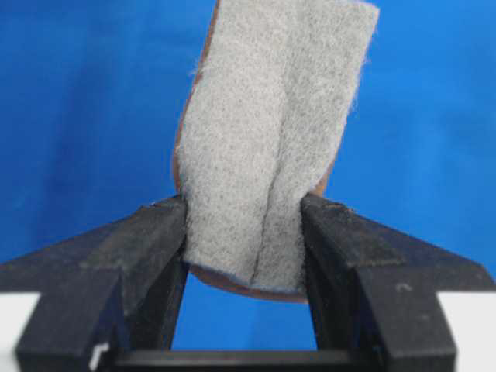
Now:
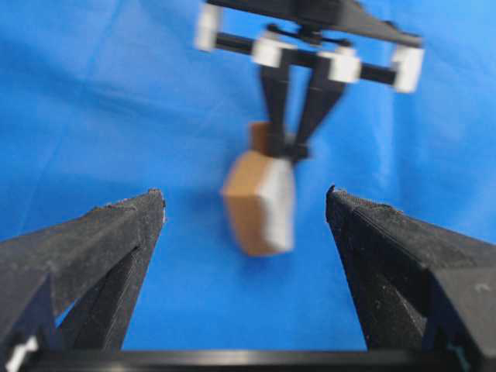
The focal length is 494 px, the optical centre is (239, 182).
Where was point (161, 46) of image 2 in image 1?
out of view
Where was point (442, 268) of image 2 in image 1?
on the gripper
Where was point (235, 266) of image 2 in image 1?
hidden
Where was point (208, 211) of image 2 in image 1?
hidden
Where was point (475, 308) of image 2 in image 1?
on the gripper
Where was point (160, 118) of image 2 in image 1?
hidden
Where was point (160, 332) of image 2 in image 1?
out of view
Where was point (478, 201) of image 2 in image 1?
out of view
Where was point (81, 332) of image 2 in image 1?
on the gripper
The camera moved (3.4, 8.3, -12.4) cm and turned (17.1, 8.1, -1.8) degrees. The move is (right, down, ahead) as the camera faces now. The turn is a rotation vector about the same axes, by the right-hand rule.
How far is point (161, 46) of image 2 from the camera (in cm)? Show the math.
Same point in image 1: out of view, so can't triangulate
Depth by eye ≈ 45.3 cm
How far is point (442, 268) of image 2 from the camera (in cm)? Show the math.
Same point in image 1: it moves with the camera, so can't triangulate
Depth by eye ≈ 9.3 cm
